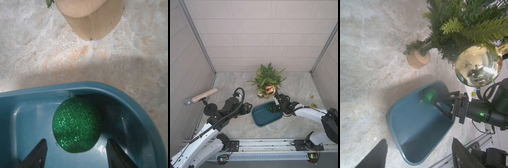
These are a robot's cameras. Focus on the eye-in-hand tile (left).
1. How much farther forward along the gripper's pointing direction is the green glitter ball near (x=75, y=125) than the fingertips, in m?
0.010 metres
